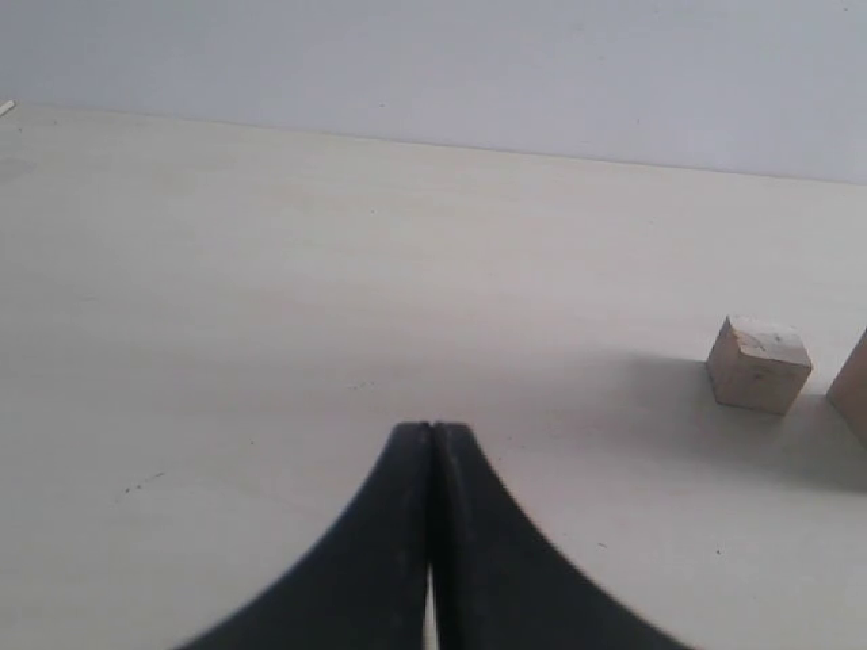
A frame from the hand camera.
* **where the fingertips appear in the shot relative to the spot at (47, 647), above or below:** Above
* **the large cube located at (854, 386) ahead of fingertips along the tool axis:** 25 centimetres
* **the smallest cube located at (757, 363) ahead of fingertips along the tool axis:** 24 centimetres
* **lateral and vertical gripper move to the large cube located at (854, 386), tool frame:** Right 24 centimetres, down 12 centimetres
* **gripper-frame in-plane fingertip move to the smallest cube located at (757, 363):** Right 18 centimetres, down 10 centimetres
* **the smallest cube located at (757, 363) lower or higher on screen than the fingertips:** Higher
